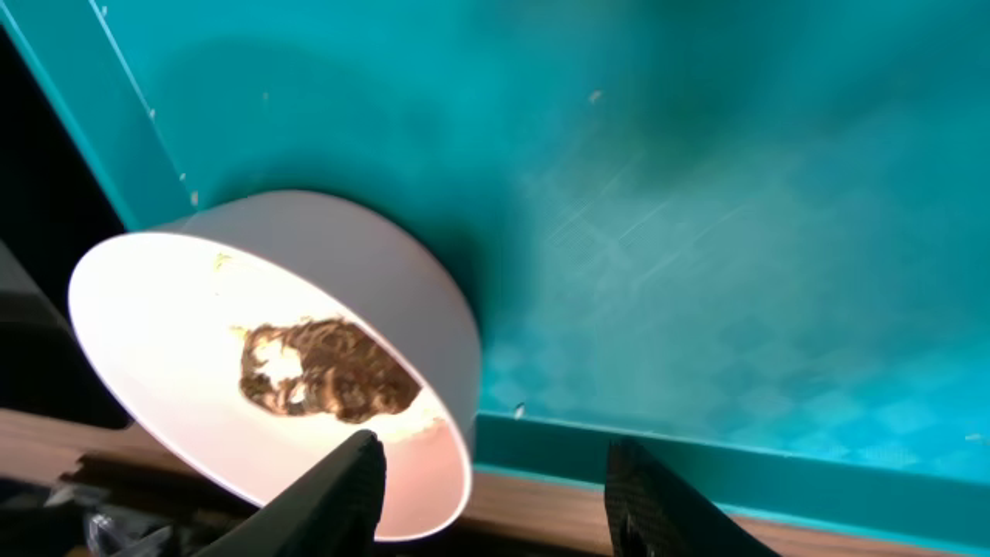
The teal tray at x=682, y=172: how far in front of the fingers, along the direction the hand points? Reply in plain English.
Looking down the gripper's axis, the fingertips are behind the teal tray at x=682, y=172 by 1.6 in.
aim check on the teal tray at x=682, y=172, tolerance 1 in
no
